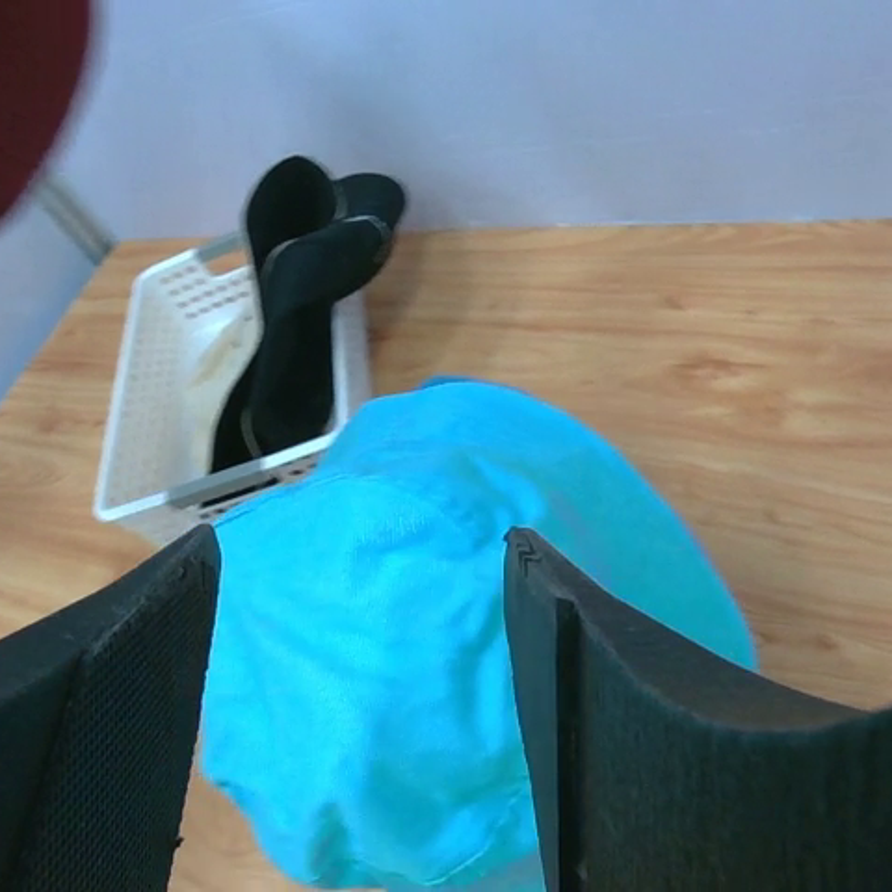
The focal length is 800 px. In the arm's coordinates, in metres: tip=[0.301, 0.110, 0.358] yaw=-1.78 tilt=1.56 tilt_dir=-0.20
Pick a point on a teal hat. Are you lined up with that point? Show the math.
Teal hat: at (435, 634)
Going straight down, the gripper lands at: (634, 890)
Error right in the image ~ -0.019 m
Error up in the image ~ 0.030 m
Image right, in the arm's axes = (cos(yaw), sin(yaw)) = (cos(-1.78), sin(-1.78)) = (-0.208, -0.978)
Image up, in the arm's axes = (-sin(yaw), cos(yaw)) = (0.978, -0.208)
Move = error right * image right + error up * image up = -0.019 * (-0.208, -0.978) + 0.030 * (0.978, -0.208) = (0.033, 0.012) m
Target = tip + move = (0.301, 0.110) + (0.033, 0.012) = (0.334, 0.122) m
Distance to move = sqrt(0.033**2 + 0.012**2) = 0.035 m
Lined up (within 0.02 m)? 0.035 >= 0.02, so no
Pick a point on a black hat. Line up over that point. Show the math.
Black hat: at (294, 316)
Going straight down, the gripper lands at: (634, 890)
Error right in the image ~ -0.157 m
Error up in the image ~ 0.351 m
Image right, in the arm's axes = (cos(yaw), sin(yaw)) = (cos(-1.78), sin(-1.78)) = (-0.208, -0.978)
Image up, in the arm's axes = (-sin(yaw), cos(yaw)) = (0.978, -0.208)
Move = error right * image right + error up * image up = -0.157 * (-0.208, -0.978) + 0.351 * (0.978, -0.208) = (0.376, 0.081) m
Target = tip + move = (0.301, 0.110) + (0.376, 0.081) = (0.677, 0.191) m
Distance to move = sqrt(0.376**2 + 0.081**2) = 0.385 m
Lined up already (within 0.02 m)? 0.385 >= 0.02, so no
